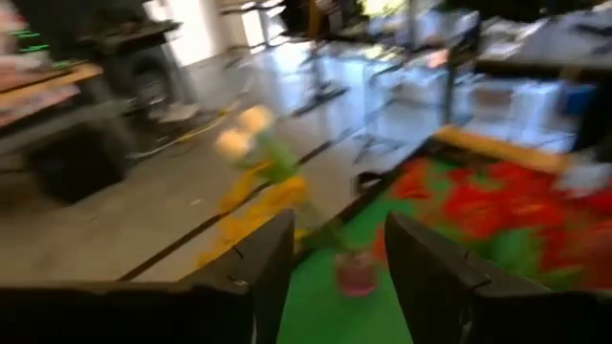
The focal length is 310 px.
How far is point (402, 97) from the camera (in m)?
3.241
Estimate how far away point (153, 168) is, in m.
2.779
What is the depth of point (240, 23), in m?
4.463
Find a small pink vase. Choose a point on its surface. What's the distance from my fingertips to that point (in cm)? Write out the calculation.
Where the fingertips would meet: pixel (337, 229), depth ≈ 11.0 cm
Small pink vase: pixel (356, 267), depth ≈ 45.1 cm
Forward = object depth - fingertip depth = 45.1 - 11.0 = 34.1 cm
Right of the fingertips ≈ 5.9 cm
Down from the fingertips ≈ 11.5 cm
Total distance = √(forward² + right² + down²) = √(34.1² + 5.9² + 11.5²) = 36.5 cm
